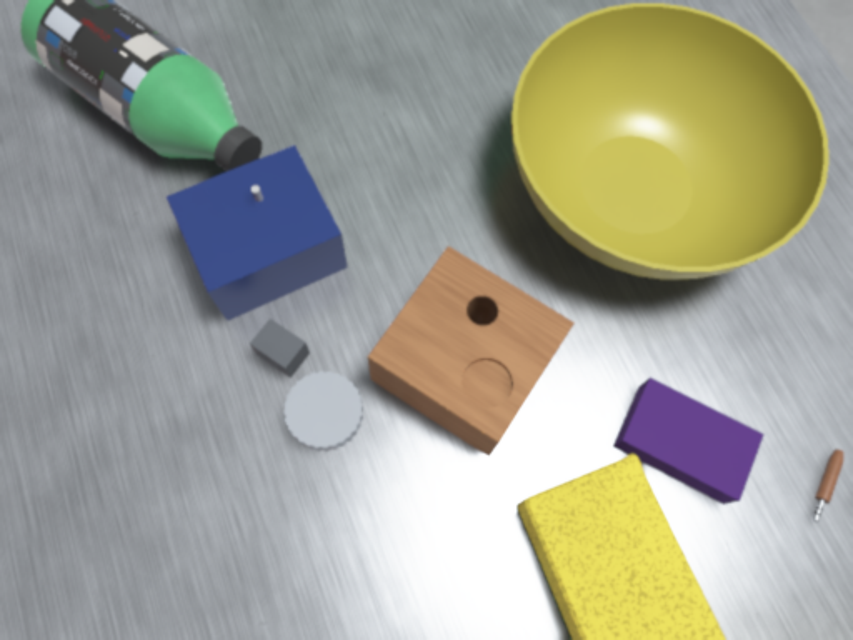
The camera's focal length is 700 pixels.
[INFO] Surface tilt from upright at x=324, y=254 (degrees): 0 deg
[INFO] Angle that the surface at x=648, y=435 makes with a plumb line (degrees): 90 deg
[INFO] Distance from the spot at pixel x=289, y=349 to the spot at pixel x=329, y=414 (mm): 46 mm
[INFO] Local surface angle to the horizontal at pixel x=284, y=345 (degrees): 0 deg
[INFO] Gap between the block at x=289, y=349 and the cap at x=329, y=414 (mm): 8 mm
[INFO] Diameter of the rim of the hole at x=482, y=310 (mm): 19 mm
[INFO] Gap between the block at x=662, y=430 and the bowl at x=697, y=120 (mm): 60 mm
